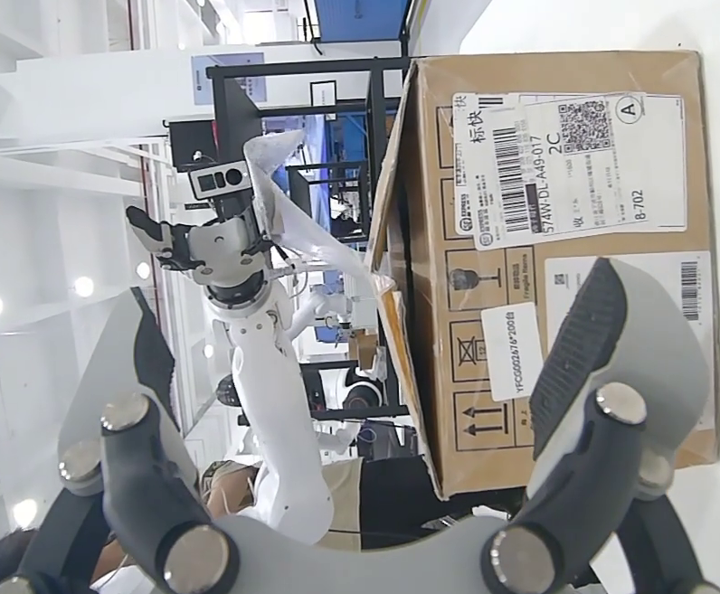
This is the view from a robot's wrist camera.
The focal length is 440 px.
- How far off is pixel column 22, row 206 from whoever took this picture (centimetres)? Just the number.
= 425.9
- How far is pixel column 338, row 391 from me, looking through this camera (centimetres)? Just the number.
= 172.2
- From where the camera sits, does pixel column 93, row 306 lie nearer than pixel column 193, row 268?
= no
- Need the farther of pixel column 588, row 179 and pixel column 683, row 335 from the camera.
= pixel column 588, row 179
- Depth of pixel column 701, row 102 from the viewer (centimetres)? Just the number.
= 22.5
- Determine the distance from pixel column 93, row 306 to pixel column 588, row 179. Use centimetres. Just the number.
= 587.2
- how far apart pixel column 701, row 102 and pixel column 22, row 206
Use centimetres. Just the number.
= 538.5
